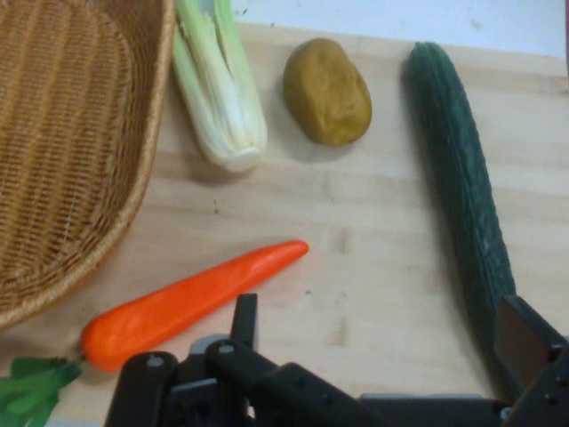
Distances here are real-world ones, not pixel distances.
dist point <277, 280> to point <4, 388>: 20 cm.
camera range to point <4, 388>: 34 cm.
point <484, 279> depth (from camera): 40 cm.
shallower of point <277, 280> and point <134, 197>: Point <134, 197>.
measured depth of point <341, 273>: 42 cm.
depth at point <354, 356>: 40 cm.
distance camera to point <4, 337>: 39 cm.
